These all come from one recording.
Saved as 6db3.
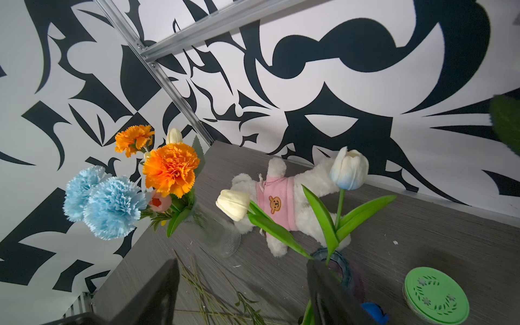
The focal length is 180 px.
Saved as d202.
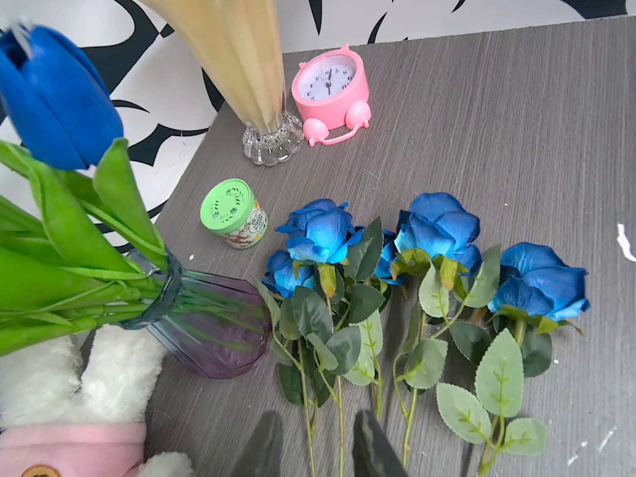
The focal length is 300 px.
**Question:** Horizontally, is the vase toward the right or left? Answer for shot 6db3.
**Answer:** right

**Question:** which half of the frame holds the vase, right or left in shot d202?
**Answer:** left

